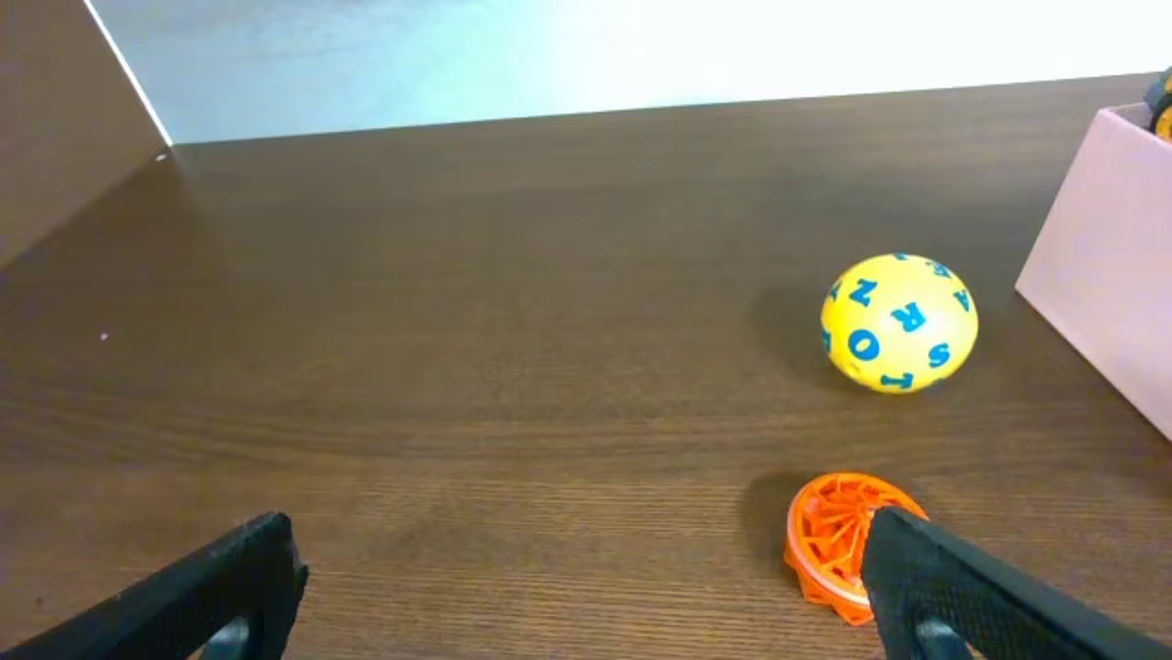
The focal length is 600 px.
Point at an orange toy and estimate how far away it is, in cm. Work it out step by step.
Location: (839, 497)
Opposite edges: (810, 599), (875, 478)
Apparent span = sqrt((875 - 810)^2 + (599 - 478)^2) = 137 px
True span: about 5.3 cm
Distance from the camera = focal length * true span / apparent span = 600 * 5.3 / 137 = 23.2 cm
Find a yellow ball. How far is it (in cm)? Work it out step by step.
Location: (898, 308)
Opposite edges: (900, 253), (900, 393)
Apparent span = 393 - 253 = 140 px
True span: about 6.3 cm
Distance from the camera = focal length * true span / apparent span = 600 * 6.3 / 140 = 27.0 cm
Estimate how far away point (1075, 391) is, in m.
0.28
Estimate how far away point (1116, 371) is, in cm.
27.8
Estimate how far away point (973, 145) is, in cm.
46.2
